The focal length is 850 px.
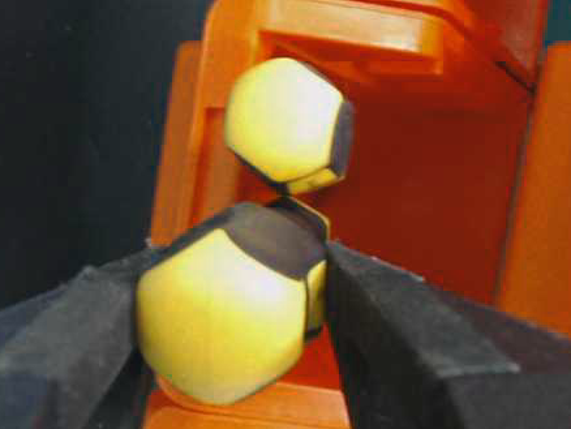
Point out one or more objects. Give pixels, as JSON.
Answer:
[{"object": "screwdriver", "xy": [224, 314]}]

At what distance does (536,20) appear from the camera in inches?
11.61

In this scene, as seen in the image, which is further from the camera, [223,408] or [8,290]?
[8,290]

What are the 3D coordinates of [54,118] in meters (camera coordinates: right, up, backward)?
(-0.101, 0.042, -0.367)

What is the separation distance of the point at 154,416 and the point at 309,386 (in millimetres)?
39

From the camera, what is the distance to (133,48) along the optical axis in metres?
0.412

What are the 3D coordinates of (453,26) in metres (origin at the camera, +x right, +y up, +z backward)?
(0.042, 0.047, -0.218)

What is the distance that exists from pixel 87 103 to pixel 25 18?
0.059 m

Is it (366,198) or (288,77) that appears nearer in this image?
(288,77)

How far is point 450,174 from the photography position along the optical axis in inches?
13.11

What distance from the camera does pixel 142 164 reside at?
0.437 metres

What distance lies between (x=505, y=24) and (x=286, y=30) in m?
0.127

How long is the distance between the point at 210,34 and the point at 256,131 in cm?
4.6

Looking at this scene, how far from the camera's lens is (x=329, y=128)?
6.49 inches

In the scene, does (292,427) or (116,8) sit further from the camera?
(116,8)

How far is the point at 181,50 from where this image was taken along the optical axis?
0.742 ft

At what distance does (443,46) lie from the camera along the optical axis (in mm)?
215

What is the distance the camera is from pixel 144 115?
430 mm
